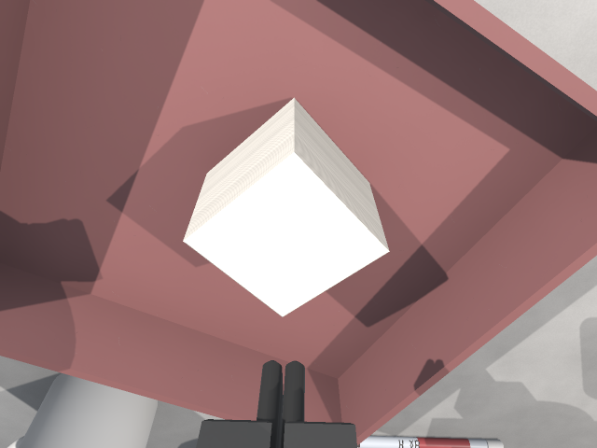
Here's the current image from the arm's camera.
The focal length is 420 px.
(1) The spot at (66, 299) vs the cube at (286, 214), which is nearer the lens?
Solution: the cube at (286, 214)
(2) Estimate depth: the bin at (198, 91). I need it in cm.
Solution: approximately 18.2 cm
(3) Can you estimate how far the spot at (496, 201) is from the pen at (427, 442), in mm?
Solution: approximately 236 mm
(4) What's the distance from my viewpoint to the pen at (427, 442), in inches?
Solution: approximately 13.8 in
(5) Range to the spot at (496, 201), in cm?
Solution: approximately 21.6 cm
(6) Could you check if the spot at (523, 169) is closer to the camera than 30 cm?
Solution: yes
